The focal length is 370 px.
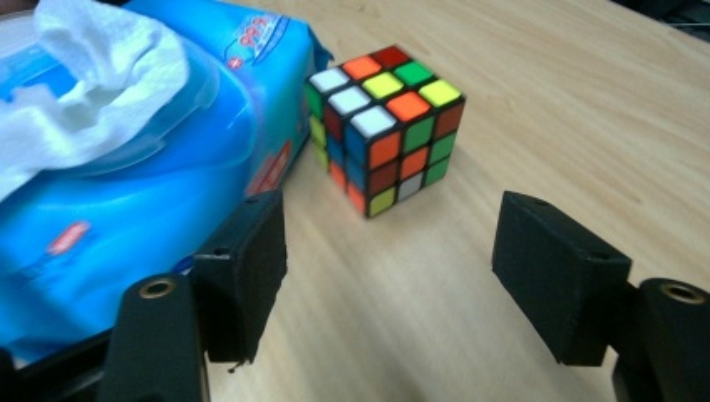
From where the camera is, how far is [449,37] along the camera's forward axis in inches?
12.00

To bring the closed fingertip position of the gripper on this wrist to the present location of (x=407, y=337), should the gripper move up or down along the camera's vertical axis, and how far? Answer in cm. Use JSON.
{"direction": "down", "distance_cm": 5.3}

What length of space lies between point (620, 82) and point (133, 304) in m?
0.33

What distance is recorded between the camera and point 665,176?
0.687ft

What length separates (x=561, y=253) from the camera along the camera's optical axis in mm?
72

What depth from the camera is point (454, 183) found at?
0.21 m

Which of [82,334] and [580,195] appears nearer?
[82,334]

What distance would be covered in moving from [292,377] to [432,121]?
0.415 feet

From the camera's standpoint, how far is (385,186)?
18.3 cm

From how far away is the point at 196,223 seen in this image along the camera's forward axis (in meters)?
0.15

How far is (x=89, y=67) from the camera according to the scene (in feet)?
0.52

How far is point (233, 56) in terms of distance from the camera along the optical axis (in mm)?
183

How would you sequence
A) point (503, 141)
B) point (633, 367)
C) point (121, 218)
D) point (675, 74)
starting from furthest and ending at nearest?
point (675, 74) → point (503, 141) → point (121, 218) → point (633, 367)

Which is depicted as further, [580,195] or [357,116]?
[580,195]

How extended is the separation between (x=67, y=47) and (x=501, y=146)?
0.754 ft

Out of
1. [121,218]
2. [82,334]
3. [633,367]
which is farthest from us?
[121,218]

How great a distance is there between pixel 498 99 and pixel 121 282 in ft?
0.80

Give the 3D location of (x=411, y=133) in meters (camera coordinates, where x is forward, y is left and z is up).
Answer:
(0.165, -0.026, 0.031)

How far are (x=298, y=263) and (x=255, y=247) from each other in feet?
0.35

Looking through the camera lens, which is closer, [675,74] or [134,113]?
[134,113]

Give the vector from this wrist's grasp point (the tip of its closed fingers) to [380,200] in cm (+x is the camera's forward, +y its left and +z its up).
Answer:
(7.5, -0.5, 0.7)

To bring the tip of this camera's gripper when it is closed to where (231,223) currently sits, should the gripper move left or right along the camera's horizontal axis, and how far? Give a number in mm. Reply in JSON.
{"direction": "left", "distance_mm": 35}

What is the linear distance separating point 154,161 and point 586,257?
0.15 meters

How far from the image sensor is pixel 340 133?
6.80 inches

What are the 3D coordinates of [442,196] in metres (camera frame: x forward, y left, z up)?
(0.203, -0.049, 0.002)

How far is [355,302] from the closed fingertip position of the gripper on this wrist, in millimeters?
68

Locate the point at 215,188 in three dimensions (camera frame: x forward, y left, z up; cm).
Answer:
(15.5, 5.9, 0.5)
